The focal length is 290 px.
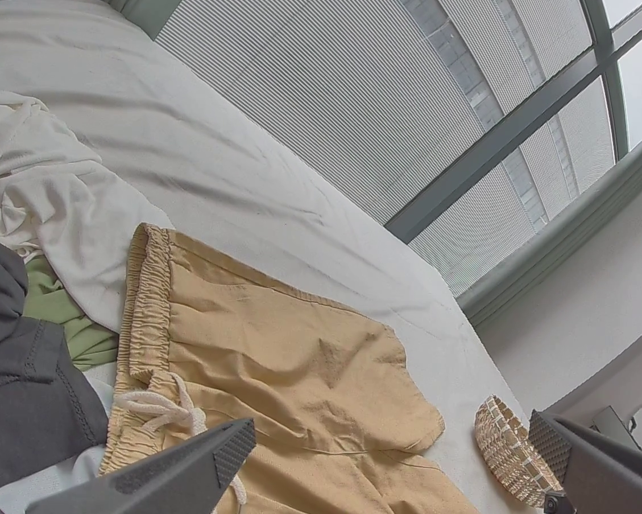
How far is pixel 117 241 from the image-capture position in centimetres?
24.7

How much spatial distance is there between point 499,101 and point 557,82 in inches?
14.34

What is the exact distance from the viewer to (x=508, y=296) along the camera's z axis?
1.72m

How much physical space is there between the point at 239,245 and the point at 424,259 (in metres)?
1.34

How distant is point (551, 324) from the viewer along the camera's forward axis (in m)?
1.55

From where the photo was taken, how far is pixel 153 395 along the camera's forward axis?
17.0 cm

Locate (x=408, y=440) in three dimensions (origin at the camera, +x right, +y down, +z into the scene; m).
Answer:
(0.106, 0.241, 0.330)

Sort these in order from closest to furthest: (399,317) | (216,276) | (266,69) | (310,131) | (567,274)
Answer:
(216,276), (399,317), (266,69), (310,131), (567,274)

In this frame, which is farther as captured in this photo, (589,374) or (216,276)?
(589,374)

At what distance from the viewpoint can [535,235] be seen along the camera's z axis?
153.7 centimetres

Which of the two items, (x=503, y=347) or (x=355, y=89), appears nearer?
(x=355, y=89)

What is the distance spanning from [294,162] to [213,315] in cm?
81.3

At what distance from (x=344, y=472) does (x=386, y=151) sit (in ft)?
4.17

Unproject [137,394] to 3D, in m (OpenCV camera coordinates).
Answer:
(-0.114, 0.080, 0.158)

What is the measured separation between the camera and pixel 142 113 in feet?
1.52

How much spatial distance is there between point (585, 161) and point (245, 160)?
193.2cm

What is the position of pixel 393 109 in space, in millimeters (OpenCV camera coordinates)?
(287, -636, 1163)

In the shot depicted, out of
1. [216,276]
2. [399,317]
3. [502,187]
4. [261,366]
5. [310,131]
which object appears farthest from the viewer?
[502,187]

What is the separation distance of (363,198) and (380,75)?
0.57m

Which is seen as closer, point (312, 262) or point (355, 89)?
point (312, 262)

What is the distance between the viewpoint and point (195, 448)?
0.227ft

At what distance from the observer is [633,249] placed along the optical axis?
1.27 m

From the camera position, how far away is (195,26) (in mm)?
849
